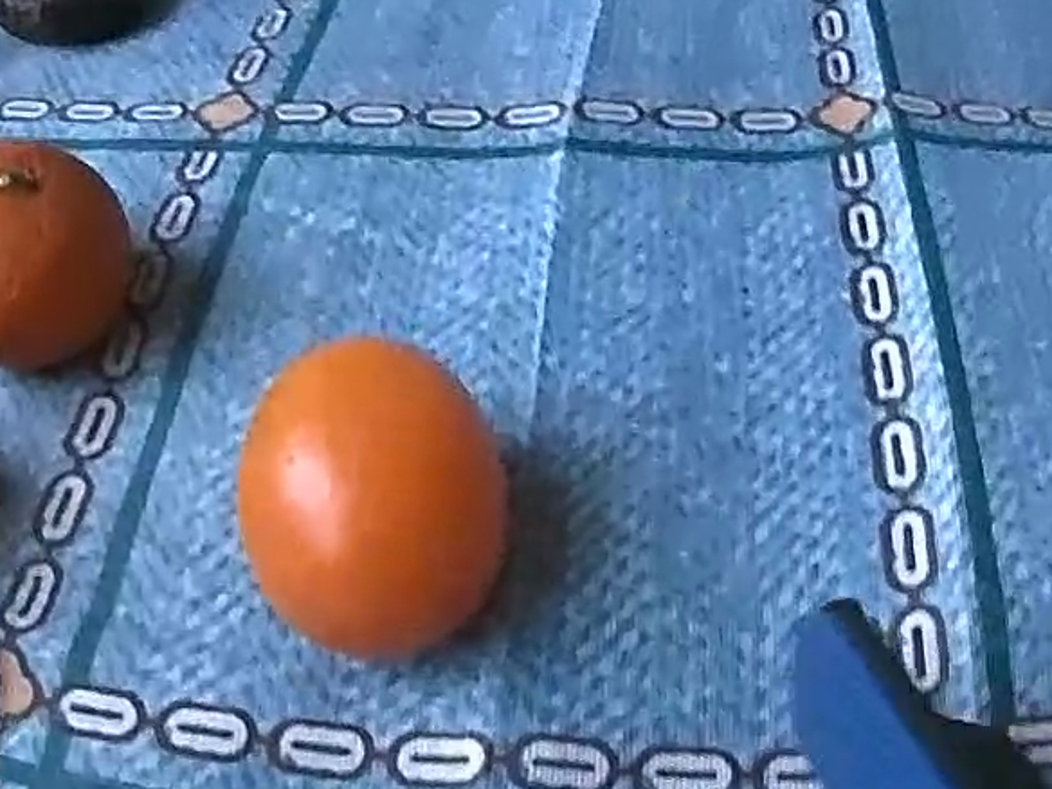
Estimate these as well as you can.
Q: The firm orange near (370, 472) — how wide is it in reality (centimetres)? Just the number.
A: 3.4
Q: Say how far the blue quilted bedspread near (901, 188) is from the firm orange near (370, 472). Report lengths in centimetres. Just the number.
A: 12.0
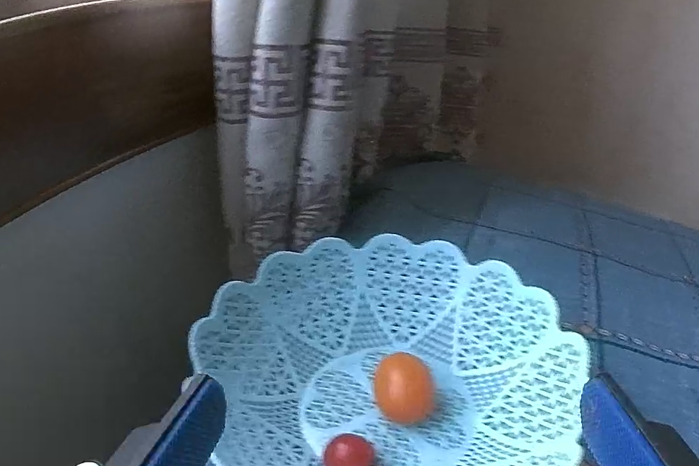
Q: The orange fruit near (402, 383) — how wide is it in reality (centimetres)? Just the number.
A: 3.3
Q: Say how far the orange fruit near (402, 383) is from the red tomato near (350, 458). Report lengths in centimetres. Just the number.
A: 5.0
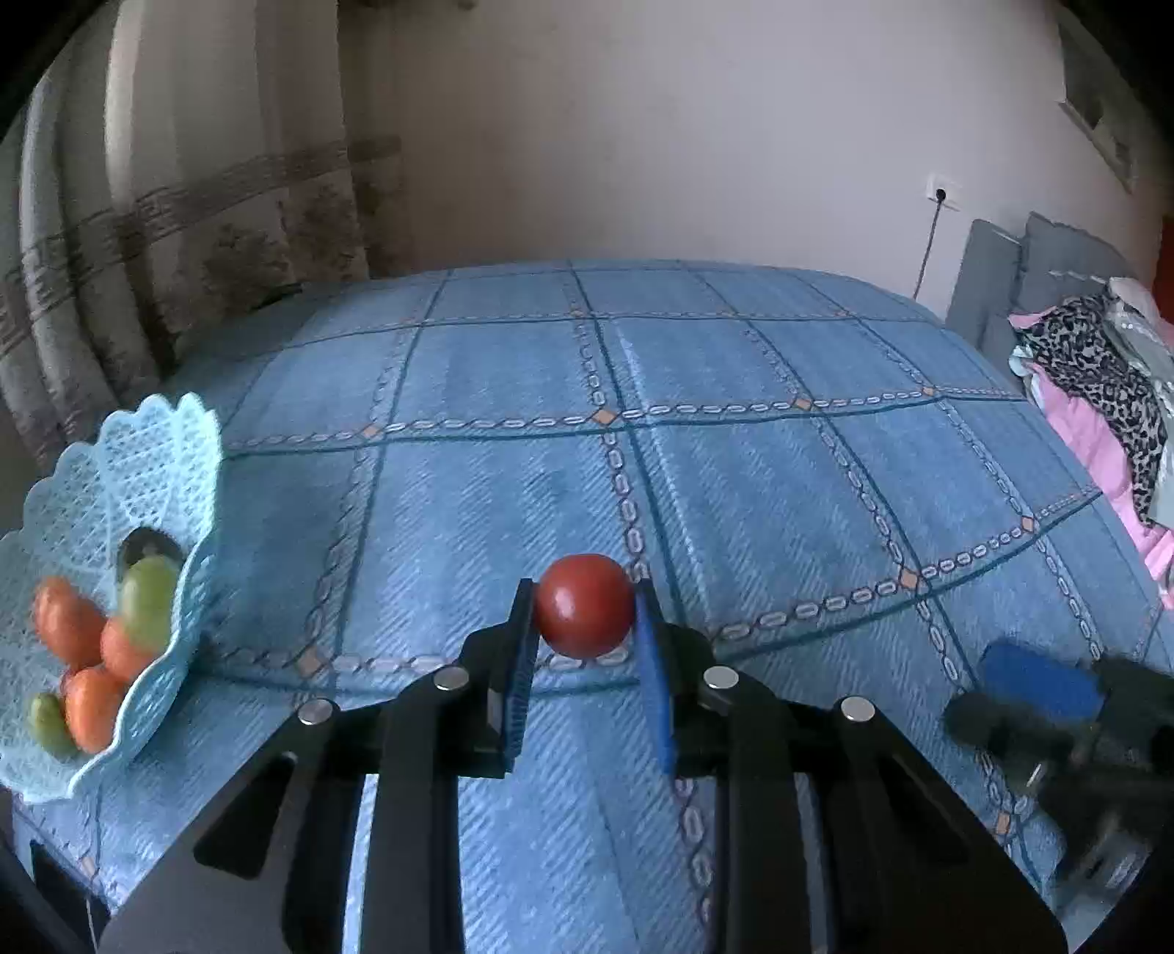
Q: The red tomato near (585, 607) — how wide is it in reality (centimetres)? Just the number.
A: 2.5
